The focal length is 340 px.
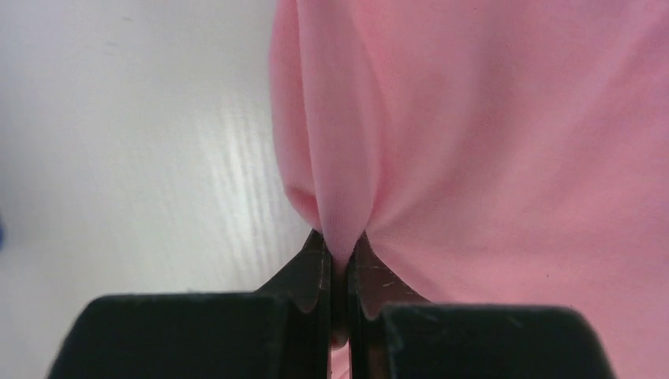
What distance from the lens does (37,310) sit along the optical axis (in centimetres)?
22.6

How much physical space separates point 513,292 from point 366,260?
0.097 meters

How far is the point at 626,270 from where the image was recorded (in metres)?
0.146

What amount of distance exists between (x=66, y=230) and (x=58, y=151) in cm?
4.9

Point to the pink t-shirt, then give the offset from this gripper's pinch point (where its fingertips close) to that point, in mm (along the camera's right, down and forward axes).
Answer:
(489, 142), offset (60, -38, -14)

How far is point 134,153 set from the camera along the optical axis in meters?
0.172

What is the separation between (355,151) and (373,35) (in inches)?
1.71

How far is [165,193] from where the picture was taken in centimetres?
17.8

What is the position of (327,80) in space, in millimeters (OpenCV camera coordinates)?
(-5, -41, 127)

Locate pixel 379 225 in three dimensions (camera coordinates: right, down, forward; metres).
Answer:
(0.017, 0.016, 0.148)

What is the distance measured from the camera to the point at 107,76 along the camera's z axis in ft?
0.522

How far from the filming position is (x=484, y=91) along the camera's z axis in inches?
5.10

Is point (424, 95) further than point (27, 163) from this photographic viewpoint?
No

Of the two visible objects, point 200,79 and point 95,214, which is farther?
point 95,214

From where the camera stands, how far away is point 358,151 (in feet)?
0.435

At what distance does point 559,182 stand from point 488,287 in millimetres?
57

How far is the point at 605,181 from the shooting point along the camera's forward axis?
0.134m

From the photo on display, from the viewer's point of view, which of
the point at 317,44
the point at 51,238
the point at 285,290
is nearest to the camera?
the point at 285,290
